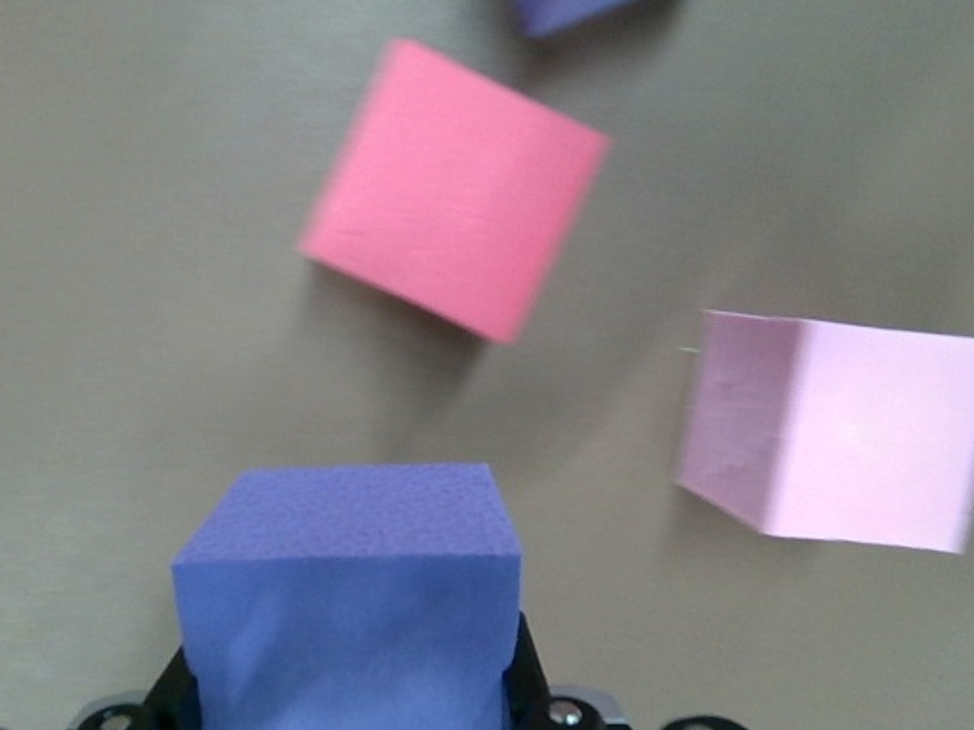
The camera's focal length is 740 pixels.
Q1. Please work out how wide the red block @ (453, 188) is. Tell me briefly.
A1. 61 mm or so.

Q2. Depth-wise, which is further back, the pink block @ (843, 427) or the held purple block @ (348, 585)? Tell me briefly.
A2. The pink block, I'd say.

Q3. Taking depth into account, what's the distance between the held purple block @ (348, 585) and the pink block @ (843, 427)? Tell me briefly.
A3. I get 158 mm.

